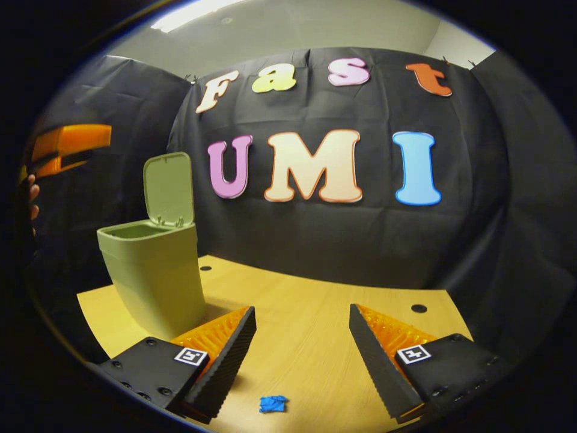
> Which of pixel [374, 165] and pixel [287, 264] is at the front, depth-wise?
pixel [374, 165]
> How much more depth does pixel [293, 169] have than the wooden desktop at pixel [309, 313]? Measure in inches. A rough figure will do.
10in
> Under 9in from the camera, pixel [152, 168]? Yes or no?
no
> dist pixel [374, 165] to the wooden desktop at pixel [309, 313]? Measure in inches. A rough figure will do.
24in
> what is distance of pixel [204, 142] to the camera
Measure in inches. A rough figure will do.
37in
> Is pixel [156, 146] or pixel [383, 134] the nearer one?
pixel [383, 134]
